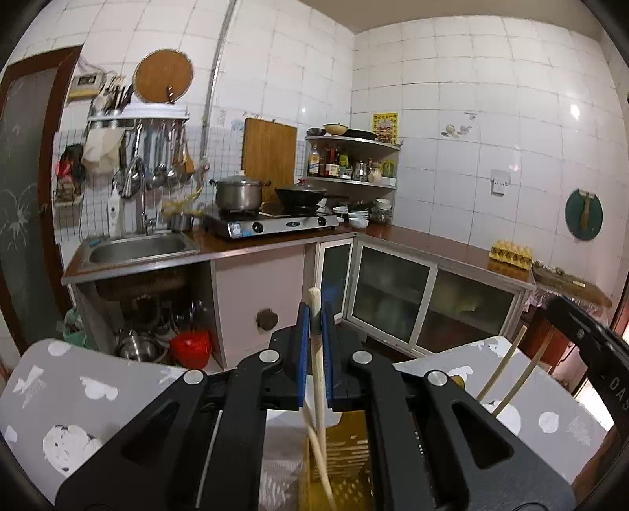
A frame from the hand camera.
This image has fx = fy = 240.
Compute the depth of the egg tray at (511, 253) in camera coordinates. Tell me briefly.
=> Approximately 41.2 inches.
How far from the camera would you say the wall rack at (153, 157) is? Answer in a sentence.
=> The wall rack at (153, 157) sits about 39.7 inches away.
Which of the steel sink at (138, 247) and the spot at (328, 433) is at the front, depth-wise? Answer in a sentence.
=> I'd say the spot at (328, 433).
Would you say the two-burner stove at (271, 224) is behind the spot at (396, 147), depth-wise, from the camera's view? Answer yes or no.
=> no
